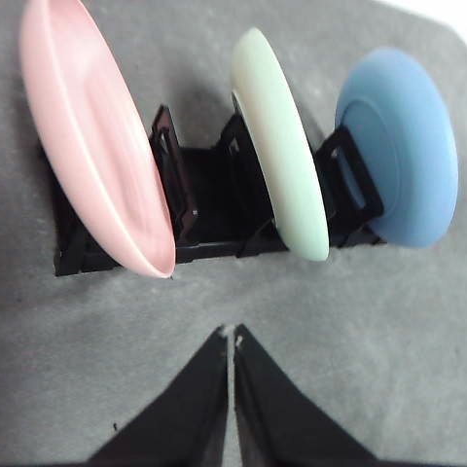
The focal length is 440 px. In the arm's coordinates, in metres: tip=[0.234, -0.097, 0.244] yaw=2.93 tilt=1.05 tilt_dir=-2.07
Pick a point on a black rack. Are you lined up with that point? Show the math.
Black rack: at (214, 185)
Going straight down, the gripper lands at: (85, 463)
Gap right in the image: about 0.074 m
Gap up in the image: about 0.243 m
Image right, in the arm's axes = (cos(yaw), sin(yaw)) = (cos(2.93), sin(2.93)) = (-0.978, 0.210)
Image up, in the arm's axes = (-sin(yaw), cos(yaw)) = (-0.210, -0.978)
Move = gap right * image right + gap up * image up = 0.074 * (-0.978, 0.210) + 0.243 * (-0.210, -0.978) = (-0.123, -0.222) m
New position = tip + move = (0.234, -0.097) + (-0.123, -0.222) = (0.111, -0.319) m
Distance to move = sqrt((-0.123)^2 + (-0.222)^2) = 0.254 m
Lined up (within 0.02 m)? 0.254 >= 0.02, so no
